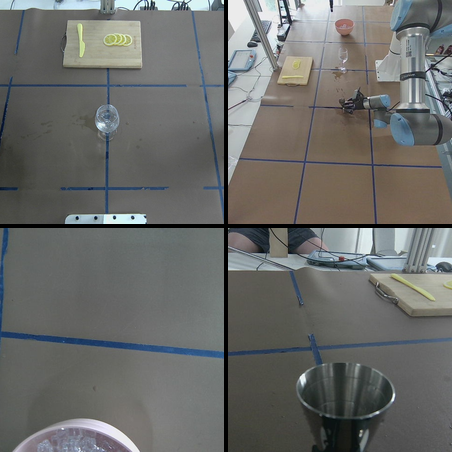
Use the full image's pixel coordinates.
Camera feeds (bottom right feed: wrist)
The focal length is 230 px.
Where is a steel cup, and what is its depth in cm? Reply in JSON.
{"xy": [346, 404], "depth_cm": 18.7}
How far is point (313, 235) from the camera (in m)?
1.468
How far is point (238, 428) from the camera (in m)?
0.222
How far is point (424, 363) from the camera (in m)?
0.331
